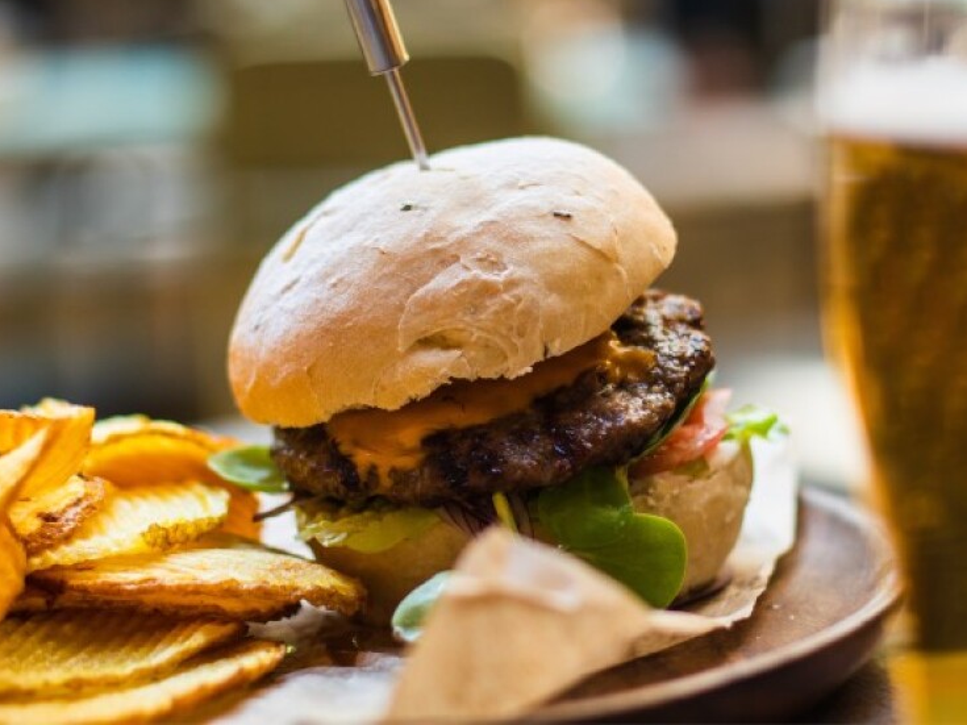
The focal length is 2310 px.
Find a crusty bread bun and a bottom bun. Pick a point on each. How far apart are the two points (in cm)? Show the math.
Crusty bread bun: at (444, 280), depth ≈ 52.3 cm
Bottom bun: at (650, 495), depth ≈ 54.2 cm
Difference across the image ≈ 6.9 cm
Depth difference = 54.2 - 52.3 = 1.9 cm
Distance = sqrt(difference across the image^2 + depth difference^2) = sqrt(6.9^2 + 1.9^2) = 7.2 cm
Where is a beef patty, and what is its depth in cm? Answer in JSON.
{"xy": [533, 429], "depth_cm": 52.8}
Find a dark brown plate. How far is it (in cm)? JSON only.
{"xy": [768, 641], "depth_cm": 52.3}
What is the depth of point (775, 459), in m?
0.629
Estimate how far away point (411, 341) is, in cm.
52.2
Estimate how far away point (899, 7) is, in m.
0.434
